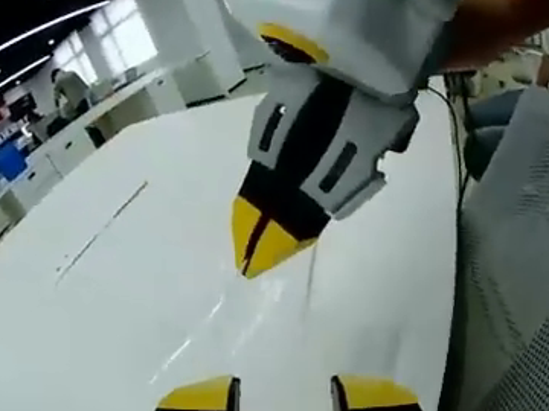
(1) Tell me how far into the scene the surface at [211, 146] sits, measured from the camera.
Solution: Approximately 701 millimeters.
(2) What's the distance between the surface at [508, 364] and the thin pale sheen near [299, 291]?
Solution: Close to 205 millimeters.
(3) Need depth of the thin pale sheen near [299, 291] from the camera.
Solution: I'd say 310 millimeters.
